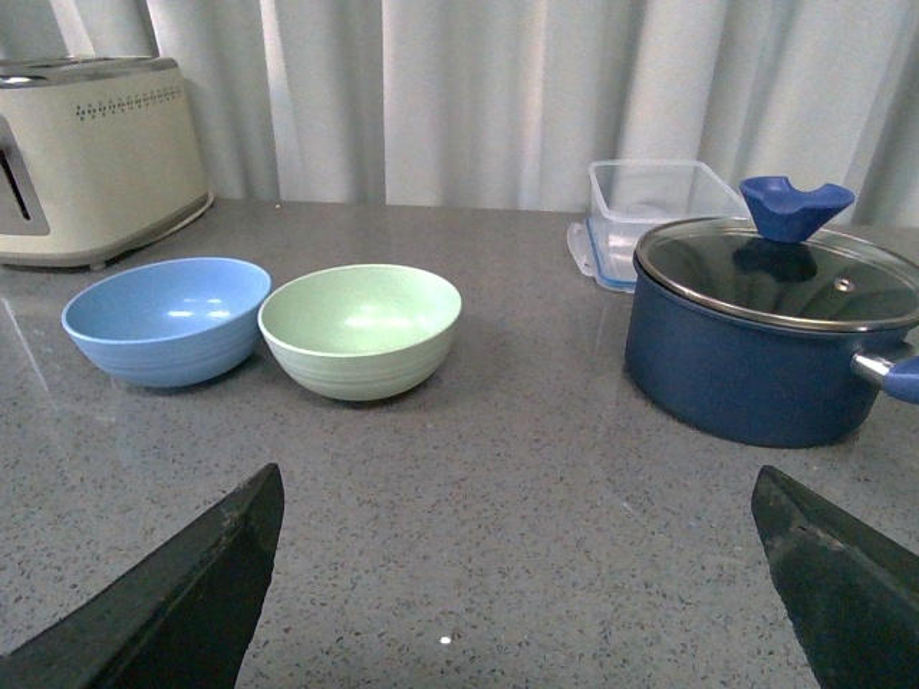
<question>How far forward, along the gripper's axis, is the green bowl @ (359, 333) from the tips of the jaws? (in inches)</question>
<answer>About 12.0 inches, forward only.</answer>
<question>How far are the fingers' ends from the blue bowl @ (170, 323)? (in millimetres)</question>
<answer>roughly 413 millimetres</answer>
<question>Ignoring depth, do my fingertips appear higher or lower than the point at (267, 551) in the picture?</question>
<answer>The fingertips are higher in the picture.</answer>
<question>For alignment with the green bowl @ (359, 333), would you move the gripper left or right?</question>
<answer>Left, I think.</answer>
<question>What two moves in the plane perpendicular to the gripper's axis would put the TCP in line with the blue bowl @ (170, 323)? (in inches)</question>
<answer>Aligning the claw with the blue bowl @ (170, 323) in the gripper frame takes 9.2 inches to the left and 5.2 inches down.</answer>
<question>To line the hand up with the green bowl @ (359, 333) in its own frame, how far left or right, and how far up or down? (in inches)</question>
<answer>The gripper should go 3.3 inches to the left and 5.3 inches down.</answer>
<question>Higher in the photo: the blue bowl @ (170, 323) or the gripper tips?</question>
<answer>In the photo, the blue bowl @ (170, 323) appears higher than the gripper tips.</answer>
